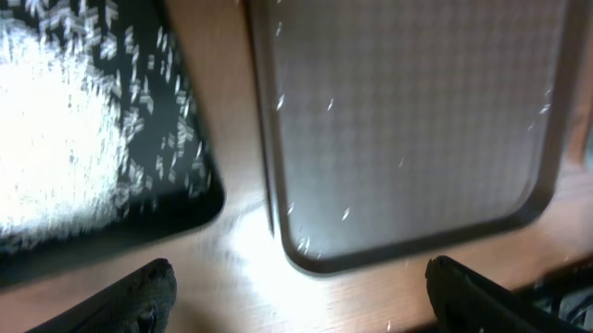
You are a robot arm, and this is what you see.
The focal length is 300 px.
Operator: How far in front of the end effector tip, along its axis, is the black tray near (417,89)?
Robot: approx. 190 millimetres
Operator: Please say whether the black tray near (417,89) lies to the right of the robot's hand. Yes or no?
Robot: yes
